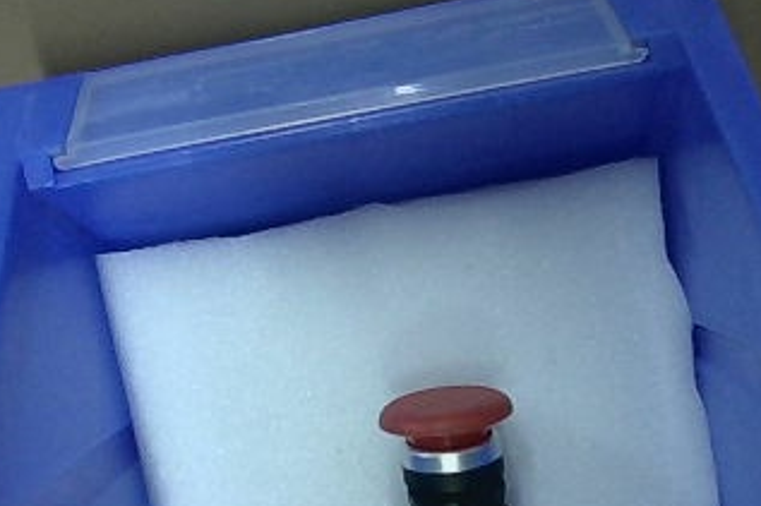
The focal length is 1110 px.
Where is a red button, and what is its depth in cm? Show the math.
Location: (440, 420)
Edges: (380, 419), (505, 419)
Apparent size = 505 − 380 = 125 px
Real size ≈ 3.5 cm
Distance from the camera = focal length × real size / apparent size = 1110 × 3.5 / 125 = 31.1 cm
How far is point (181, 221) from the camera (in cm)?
32.5
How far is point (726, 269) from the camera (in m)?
0.279
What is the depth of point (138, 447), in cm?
33.9
